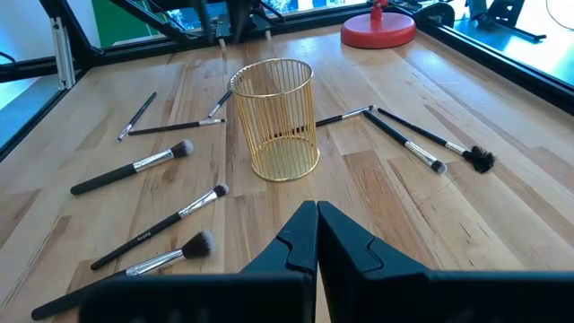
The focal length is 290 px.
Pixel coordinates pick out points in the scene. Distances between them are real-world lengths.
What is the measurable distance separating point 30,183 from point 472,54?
0.679 m

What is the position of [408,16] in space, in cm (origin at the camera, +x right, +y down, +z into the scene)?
(24.9, -31.2, 61.8)

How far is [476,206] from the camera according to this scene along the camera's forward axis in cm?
25.9

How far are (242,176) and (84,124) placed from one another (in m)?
0.321

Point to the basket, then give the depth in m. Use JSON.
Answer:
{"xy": [273, 117], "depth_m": 0.267}

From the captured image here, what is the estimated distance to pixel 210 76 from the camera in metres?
0.559

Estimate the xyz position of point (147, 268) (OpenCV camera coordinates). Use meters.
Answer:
(-0.121, 0.089, 0.243)

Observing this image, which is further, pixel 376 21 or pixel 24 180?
pixel 376 21

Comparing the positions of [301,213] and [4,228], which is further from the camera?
[4,228]

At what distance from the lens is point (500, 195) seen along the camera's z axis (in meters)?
0.266

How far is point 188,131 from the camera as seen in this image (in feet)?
1.358

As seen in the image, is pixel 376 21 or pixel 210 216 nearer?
pixel 210 216

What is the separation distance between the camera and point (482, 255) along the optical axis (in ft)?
0.736

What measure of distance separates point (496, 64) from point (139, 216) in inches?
20.95

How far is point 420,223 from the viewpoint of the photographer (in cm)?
25.3

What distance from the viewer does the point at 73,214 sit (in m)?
0.310

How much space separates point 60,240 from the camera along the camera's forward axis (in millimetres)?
286

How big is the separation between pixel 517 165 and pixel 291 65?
25.0 cm
